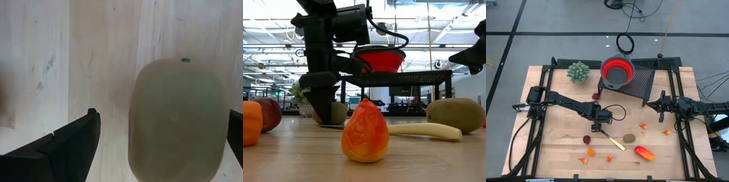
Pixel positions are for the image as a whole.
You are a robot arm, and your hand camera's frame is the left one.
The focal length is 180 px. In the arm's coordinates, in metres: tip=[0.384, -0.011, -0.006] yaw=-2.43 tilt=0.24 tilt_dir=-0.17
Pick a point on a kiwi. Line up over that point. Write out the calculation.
Kiwi: at (176, 119)
Going straight down, the gripper lands at: (161, 115)
Offset right in the picture ≈ 0.008 m
Offset up in the picture ≈ 0.011 m (as if seen from straight overhead; perspective puts the point's pixel below the landing spot)
Picture right, in the arm's axes = (cos(yaw), sin(yaw)) = (cos(-2.43), sin(-2.43)) = (-0.757, -0.653)
Picture up, in the arm's axes = (-sin(yaw), cos(yaw)) = (0.653, -0.757)
Move = offset right × picture right + offset up × picture up = 0.008 × (-0.757, -0.653) + 0.011 × (0.653, -0.757) = (0.001, -0.014) m
Target = tip + move = (0.384, -0.011) + (0.001, -0.014) = (0.385, -0.025) m
Distance to move = √(0.001² + (-0.014)²) = 0.014 m
Lined up already (within 0.02 m)? 0.014 < 0.02, so yes
